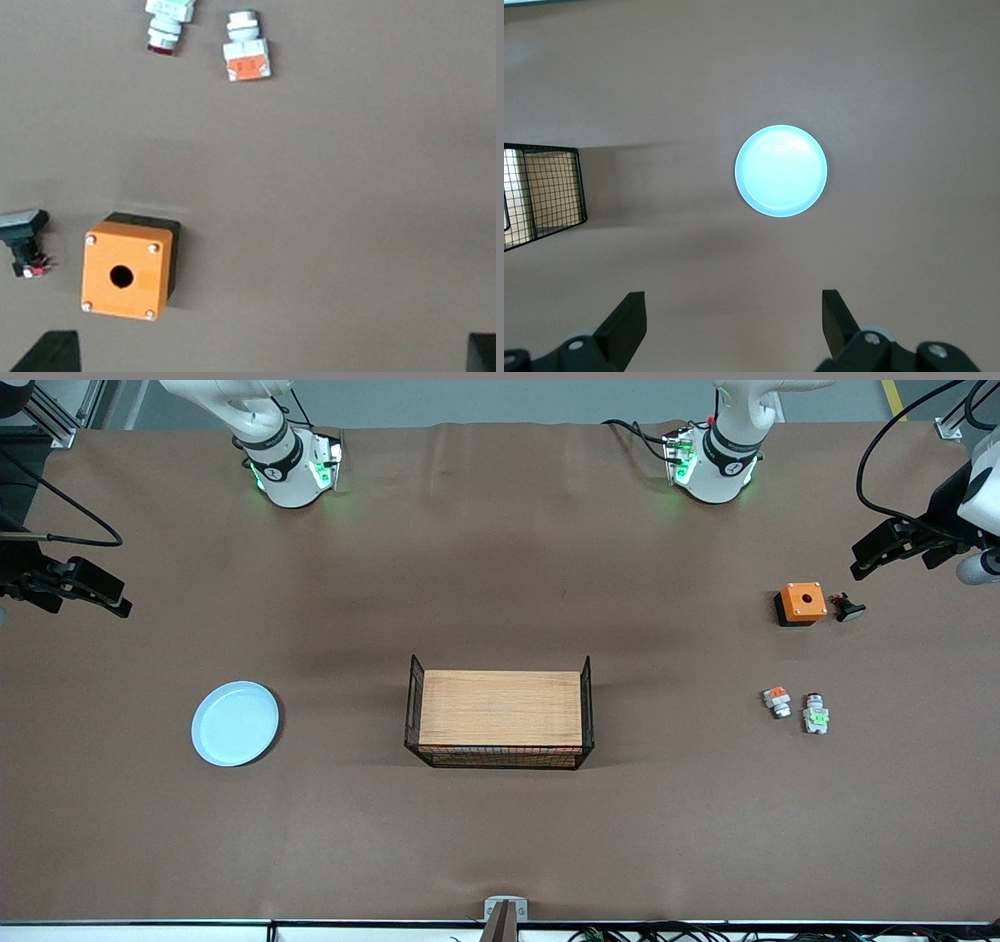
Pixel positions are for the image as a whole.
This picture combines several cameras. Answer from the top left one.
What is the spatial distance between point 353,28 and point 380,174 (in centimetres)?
14.2

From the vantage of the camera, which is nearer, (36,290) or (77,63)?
(77,63)

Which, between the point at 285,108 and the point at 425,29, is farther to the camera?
the point at 285,108

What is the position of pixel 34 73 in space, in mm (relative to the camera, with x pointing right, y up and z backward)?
(-204, 110, -647)

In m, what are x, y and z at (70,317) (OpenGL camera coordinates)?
(-0.179, -0.132, -0.706)

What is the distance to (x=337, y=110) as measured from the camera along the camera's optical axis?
612 mm

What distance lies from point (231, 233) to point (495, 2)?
1.095 feet

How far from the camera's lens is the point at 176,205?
2.162ft

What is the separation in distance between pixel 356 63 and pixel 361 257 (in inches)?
7.47

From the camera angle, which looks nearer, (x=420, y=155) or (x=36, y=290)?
(x=420, y=155)

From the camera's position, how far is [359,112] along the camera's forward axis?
610 millimetres

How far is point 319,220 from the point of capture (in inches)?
25.23

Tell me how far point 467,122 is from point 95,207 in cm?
37.2

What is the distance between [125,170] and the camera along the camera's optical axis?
658mm

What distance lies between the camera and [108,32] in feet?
2.056

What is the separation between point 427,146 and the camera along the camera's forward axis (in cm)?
60.8

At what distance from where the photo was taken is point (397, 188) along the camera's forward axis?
0.622 metres
